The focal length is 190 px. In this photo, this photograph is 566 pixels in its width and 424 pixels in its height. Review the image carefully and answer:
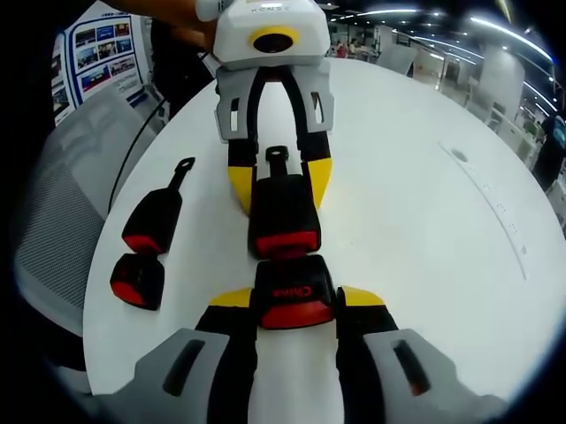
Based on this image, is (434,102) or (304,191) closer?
(304,191)

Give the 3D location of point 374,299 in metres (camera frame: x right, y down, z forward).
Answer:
(0.044, 0.048, 0.082)

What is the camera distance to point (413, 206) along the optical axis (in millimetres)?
165

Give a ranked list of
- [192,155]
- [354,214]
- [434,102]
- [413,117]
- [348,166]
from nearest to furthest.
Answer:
1. [354,214]
2. [348,166]
3. [192,155]
4. [413,117]
5. [434,102]

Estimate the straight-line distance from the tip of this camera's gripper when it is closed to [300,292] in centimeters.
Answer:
2.8

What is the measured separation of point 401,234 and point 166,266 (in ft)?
0.71

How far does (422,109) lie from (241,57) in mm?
522

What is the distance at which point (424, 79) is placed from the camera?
3058 mm

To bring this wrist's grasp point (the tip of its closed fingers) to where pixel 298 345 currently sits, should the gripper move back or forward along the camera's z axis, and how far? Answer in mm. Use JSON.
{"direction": "back", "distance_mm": 27}

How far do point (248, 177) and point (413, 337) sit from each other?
152 mm

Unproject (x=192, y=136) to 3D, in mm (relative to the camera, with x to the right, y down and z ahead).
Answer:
(-184, -135, 301)

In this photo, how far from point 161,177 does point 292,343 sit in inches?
10.44

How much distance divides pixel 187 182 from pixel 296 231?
0.17 meters

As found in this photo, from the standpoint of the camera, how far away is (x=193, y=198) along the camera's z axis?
19.2cm

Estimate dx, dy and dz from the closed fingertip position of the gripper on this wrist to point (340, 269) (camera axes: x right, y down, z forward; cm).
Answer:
(3.5, -1.5, 0.7)

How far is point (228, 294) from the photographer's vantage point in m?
0.09

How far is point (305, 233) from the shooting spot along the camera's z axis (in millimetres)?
122

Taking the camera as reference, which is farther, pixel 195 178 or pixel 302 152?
pixel 195 178

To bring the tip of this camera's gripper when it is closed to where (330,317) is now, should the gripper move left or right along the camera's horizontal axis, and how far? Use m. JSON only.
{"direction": "right", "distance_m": 0.020}

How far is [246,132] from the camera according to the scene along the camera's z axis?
0.444ft

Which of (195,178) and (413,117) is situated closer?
(195,178)

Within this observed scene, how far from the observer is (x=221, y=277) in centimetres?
13.3

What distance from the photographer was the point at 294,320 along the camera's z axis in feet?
0.31

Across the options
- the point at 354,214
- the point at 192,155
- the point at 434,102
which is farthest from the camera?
the point at 434,102

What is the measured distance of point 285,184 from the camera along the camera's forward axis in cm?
15.7

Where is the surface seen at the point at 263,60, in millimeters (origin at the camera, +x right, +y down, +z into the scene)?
(-18, -103, 100)

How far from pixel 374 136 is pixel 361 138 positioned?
2.6 centimetres
